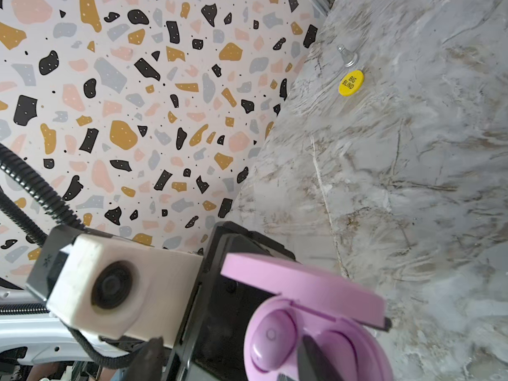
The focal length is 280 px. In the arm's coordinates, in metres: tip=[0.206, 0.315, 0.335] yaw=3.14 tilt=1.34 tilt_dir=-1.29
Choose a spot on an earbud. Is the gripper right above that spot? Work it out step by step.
Earbud: at (273, 340)
Spot straight below the gripper: (273, 362)
Error right in the image ≈ 0.002 m
Error up in the image ≈ 0.006 m
Image right, in the arm's axes = (cos(yaw), sin(yaw)) = (cos(3.14), sin(3.14)) = (-1.000, 0.002)
Image up, in the arm's axes = (-sin(yaw), cos(yaw)) = (-0.002, -1.000)
Move = error right · image right + error up · image up = 0.002 · (-1.000, 0.002) + 0.006 · (-0.002, -1.000) = (-0.002, -0.006) m
New position = tip + move = (0.206, 0.315) + (-0.002, -0.006) = (0.204, 0.309) m
Distance to move = √((-0.002)² + (-0.006)²) = 0.006 m
Lined up (within 0.02 m)? 0.006 < 0.02, so yes
